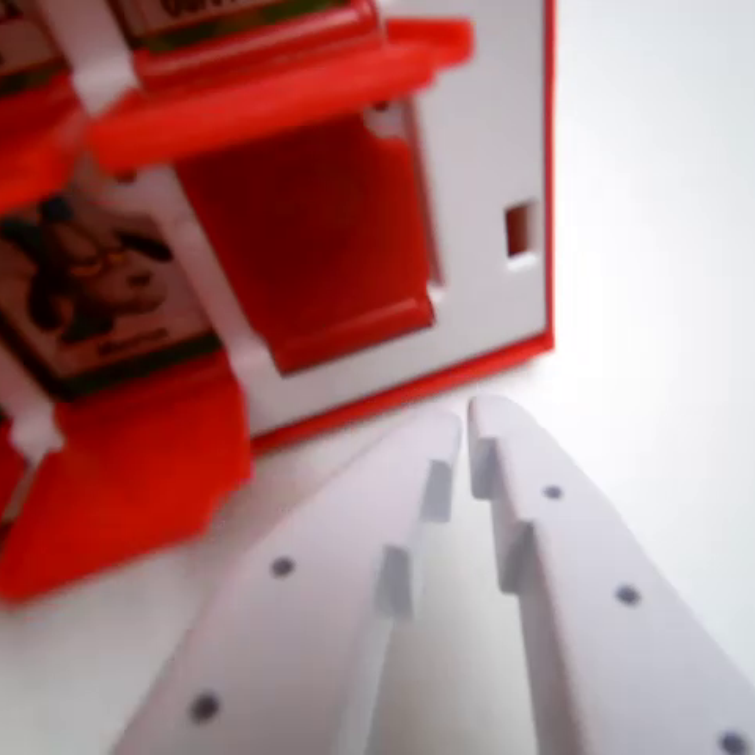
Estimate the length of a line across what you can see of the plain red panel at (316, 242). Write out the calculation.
Real size: about 2.8 cm
Endpoints: (225, 271), (420, 209)
Size in pixels = sqrt((420 - 225)^2 + (271 - 209)^2) = 205 px
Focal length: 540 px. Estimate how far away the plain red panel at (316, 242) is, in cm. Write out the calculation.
Depth = focal length * real size / size in pixels = 540 * 2.8 / 205 = 7.4 cm
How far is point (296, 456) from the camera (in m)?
0.100
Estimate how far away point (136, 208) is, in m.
0.066
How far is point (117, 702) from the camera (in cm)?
9.1
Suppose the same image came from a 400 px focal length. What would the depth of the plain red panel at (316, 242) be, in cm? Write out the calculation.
Depth = focal length * real size / size in pixels = 400 * 2.8 / 205 = 5.5 cm
